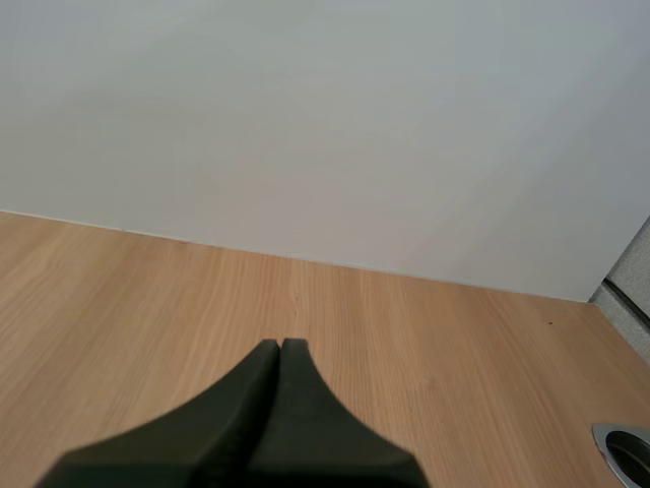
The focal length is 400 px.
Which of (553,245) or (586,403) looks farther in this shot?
(553,245)

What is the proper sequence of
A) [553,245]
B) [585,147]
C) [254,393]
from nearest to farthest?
[254,393], [585,147], [553,245]

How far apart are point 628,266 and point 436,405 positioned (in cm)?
33.9

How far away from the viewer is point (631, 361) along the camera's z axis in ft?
1.460

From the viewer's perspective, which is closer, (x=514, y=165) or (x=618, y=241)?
(x=514, y=165)

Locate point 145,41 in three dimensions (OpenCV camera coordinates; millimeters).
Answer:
(-162, -185, 348)

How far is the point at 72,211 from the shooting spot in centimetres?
44.6

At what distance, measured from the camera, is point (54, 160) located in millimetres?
411

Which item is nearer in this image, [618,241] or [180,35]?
[180,35]

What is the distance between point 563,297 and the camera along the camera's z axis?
1.713 ft

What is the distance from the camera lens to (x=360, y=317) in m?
0.415

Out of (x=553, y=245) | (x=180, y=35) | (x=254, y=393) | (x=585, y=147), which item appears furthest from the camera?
(x=553, y=245)

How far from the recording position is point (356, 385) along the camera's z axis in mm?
343

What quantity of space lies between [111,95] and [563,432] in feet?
1.705

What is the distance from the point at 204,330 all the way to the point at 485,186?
330mm

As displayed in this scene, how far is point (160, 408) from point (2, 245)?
261 mm

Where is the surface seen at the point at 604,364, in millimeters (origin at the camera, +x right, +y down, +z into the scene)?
(307, 129, 432)

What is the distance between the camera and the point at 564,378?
0.401 metres

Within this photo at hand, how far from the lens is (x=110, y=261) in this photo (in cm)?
40.6

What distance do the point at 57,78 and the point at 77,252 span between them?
0.169 meters

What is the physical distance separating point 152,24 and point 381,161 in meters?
0.245

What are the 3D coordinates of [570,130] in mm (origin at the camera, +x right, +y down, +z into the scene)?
(251, -121, 403)

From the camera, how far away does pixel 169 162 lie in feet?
1.355
